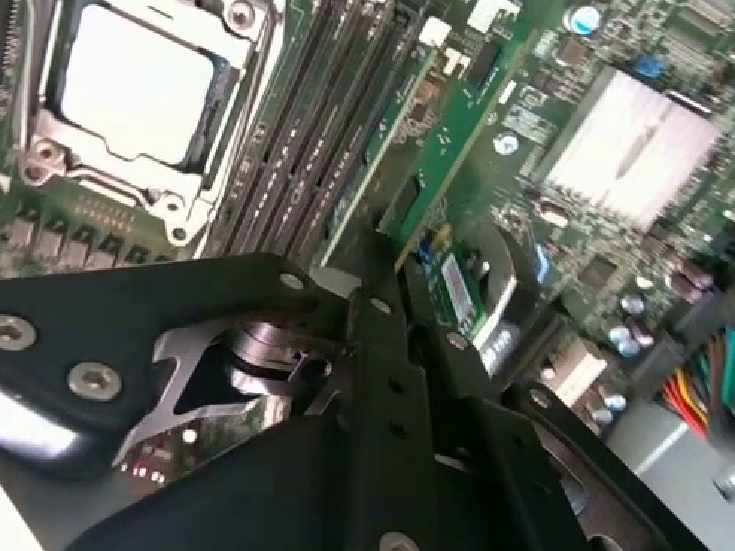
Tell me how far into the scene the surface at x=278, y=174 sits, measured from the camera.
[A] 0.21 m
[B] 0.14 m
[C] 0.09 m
[A]
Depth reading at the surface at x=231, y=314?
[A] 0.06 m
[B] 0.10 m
[B]
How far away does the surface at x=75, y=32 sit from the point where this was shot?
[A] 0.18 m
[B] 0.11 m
[A]
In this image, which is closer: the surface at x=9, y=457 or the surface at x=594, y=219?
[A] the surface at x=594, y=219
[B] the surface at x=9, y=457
[B]
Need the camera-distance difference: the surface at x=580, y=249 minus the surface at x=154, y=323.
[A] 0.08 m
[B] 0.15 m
[B]
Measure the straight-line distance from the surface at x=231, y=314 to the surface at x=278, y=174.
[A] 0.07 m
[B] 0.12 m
[B]
